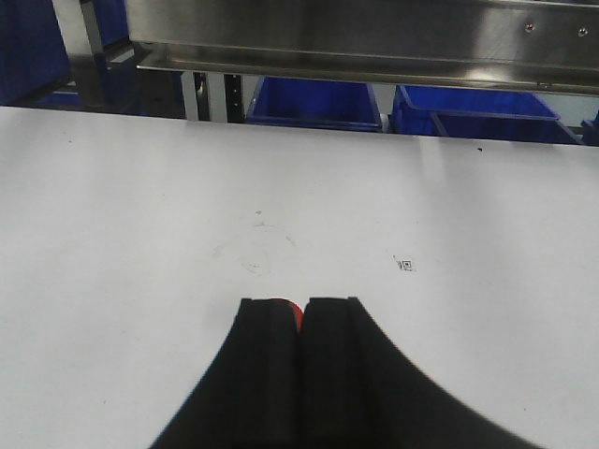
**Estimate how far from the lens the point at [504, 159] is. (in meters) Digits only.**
0.57

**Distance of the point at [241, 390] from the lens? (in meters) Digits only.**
0.08

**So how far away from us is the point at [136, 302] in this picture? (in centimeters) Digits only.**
40

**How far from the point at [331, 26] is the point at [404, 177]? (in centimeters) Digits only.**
19

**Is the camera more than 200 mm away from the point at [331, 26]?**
yes

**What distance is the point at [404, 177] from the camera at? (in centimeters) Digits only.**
54

